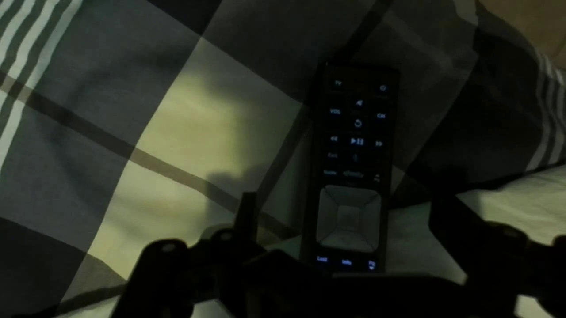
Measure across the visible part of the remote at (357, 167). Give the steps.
True size: about 4.3 cm
Edge pixels: (311, 165), (391, 170)
Apparent size = sqrt((391 - 311)^2 + (170 - 165)^2) = 80 px
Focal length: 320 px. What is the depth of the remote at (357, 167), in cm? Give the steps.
Distance = focal length * true size / apparent size = 320 * 4.3 / 80 = 17.2 cm
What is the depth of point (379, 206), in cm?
17.4
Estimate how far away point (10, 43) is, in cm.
18.2
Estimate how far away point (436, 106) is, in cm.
20.1
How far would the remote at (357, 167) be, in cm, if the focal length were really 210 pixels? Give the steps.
Distance = focal length * true size / apparent size = 210 * 4.3 / 80 = 11.3 cm
